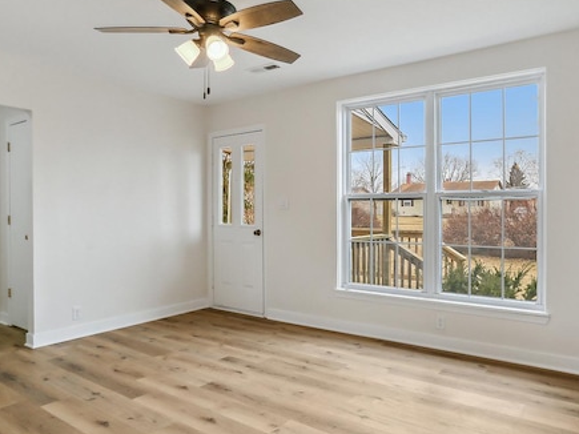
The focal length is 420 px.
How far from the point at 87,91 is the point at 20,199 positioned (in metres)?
1.34

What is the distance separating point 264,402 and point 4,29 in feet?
10.7

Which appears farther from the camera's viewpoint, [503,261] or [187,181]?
[187,181]

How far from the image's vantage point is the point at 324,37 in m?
3.24

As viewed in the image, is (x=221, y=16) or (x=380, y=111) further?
(x=380, y=111)

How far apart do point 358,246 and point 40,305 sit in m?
2.99

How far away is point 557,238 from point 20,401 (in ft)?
12.6

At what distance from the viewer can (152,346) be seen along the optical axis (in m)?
3.92

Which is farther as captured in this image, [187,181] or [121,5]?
[187,181]

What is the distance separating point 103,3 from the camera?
9.27 feet

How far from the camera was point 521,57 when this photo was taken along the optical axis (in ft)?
10.3

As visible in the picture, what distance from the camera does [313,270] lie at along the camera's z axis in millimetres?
4446

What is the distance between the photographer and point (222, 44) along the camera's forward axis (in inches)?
99.1

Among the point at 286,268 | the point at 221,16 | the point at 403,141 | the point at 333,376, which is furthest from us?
the point at 286,268

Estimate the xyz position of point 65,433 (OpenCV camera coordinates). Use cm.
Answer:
(-120, 117, 241)

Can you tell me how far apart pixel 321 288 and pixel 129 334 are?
1.95 metres

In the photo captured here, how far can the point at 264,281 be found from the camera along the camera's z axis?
4.89m

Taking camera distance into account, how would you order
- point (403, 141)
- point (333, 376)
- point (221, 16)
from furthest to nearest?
point (403, 141) → point (333, 376) → point (221, 16)

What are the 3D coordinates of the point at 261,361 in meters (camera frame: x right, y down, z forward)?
(-0.22, 1.17, 3.45)

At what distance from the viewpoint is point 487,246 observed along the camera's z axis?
340 centimetres

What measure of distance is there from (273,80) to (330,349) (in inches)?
106

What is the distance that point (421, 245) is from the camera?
378 cm

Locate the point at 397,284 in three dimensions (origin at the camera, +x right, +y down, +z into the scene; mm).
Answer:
(1032, 640, 3946)
